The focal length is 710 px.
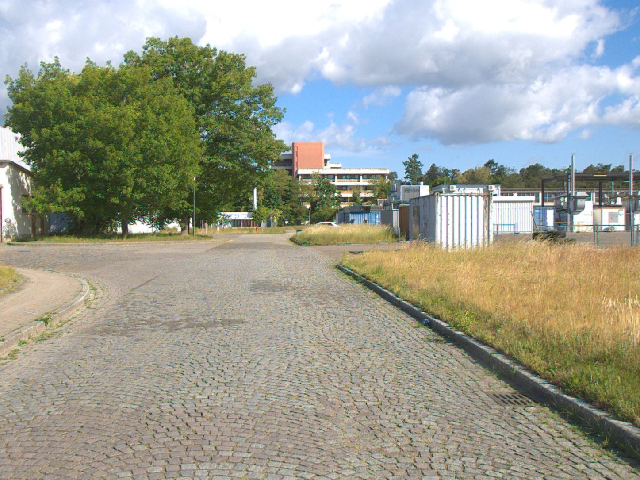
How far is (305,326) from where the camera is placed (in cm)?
1066

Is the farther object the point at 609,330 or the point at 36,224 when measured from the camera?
the point at 36,224

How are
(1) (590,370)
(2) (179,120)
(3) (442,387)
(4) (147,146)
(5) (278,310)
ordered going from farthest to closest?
1. (2) (179,120)
2. (4) (147,146)
3. (5) (278,310)
4. (3) (442,387)
5. (1) (590,370)

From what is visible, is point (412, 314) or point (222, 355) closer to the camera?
point (222, 355)

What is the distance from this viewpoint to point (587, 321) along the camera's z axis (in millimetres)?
8169

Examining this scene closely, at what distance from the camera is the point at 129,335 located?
9.82 m

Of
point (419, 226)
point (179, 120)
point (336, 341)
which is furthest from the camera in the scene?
point (179, 120)

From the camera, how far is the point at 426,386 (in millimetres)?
7110

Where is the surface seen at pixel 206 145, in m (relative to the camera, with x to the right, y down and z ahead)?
(-10.73, -8.53, 67.22)

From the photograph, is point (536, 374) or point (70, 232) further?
point (70, 232)

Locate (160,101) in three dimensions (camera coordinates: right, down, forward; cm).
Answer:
(-1202, -991, 5321)

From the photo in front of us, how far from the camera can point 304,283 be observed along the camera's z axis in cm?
1825

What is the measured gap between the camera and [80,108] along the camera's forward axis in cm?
4853

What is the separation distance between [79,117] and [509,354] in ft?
150

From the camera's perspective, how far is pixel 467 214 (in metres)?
30.2

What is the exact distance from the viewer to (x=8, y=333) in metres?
9.71

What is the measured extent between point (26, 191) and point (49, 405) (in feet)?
171

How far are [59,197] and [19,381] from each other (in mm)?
44791

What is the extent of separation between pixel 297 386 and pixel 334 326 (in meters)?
4.08

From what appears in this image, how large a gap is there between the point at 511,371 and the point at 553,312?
55.5 inches

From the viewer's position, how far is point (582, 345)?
24.9 feet

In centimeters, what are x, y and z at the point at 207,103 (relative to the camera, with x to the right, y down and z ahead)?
(-994, -1149, 6263)

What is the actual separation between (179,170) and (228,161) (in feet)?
37.6
